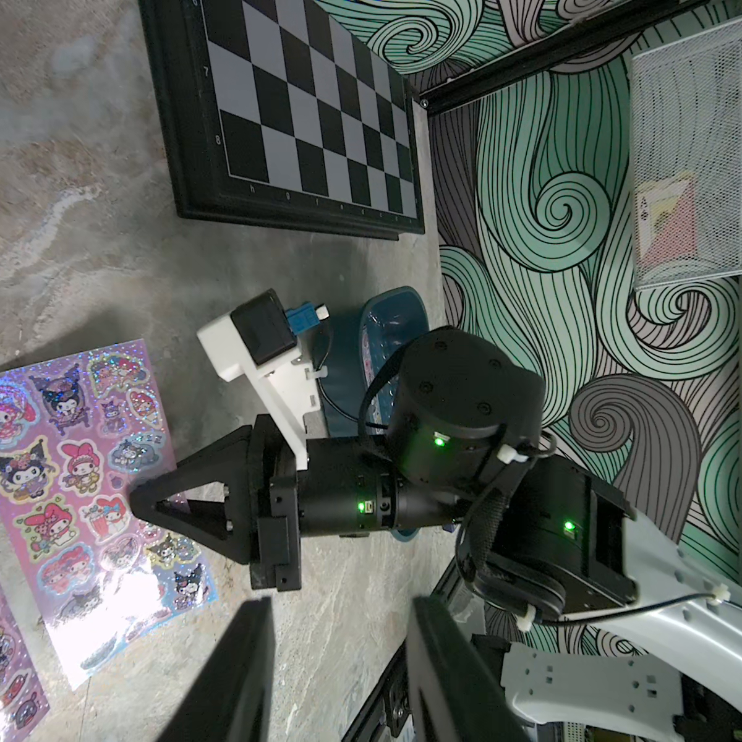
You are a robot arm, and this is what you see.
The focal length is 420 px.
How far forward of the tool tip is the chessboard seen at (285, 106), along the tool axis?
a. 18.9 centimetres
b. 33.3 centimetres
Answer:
b
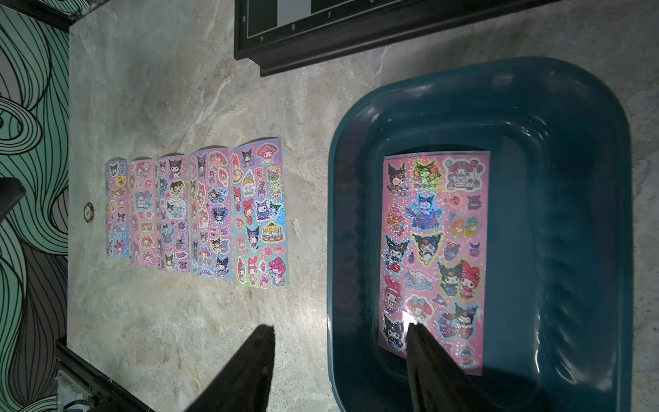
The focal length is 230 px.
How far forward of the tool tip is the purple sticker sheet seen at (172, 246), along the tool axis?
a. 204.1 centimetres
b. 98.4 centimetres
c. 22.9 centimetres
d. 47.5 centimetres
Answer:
c
